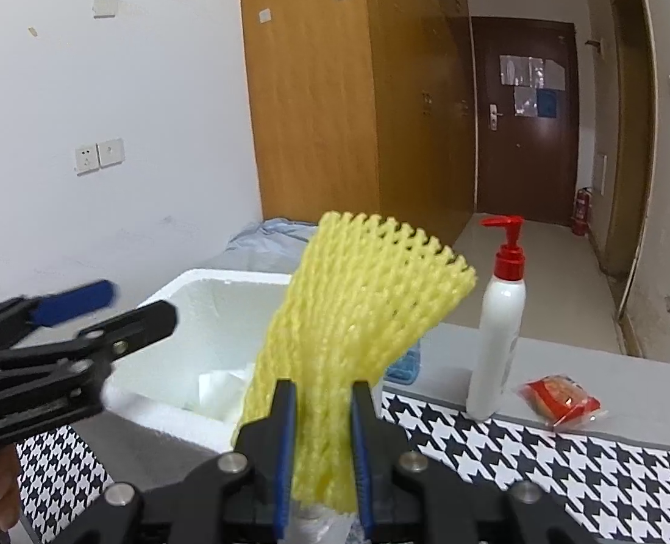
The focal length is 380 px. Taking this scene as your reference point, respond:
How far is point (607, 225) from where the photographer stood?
88.68 inches

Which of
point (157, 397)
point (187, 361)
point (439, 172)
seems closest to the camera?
point (157, 397)

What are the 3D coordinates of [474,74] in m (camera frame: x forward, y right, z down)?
(3.122, 1.375, -1.957)

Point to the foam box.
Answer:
(211, 362)

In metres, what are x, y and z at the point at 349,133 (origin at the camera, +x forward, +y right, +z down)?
(1.378, 0.057, -0.538)

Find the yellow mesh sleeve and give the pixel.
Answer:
(358, 337)

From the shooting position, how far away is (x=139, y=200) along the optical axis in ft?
3.761

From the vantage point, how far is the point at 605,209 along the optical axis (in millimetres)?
2349

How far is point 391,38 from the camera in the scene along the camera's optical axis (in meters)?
1.329

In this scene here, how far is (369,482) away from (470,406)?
31.2cm

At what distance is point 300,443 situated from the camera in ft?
0.377

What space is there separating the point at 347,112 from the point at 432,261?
4.401 feet

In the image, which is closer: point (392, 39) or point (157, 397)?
point (157, 397)

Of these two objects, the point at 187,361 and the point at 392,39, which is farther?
the point at 392,39

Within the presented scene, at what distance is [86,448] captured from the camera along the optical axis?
31.4cm

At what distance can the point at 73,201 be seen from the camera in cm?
92.9

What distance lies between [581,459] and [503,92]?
3668mm

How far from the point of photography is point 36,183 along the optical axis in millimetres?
804

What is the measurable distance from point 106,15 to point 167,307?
1292mm
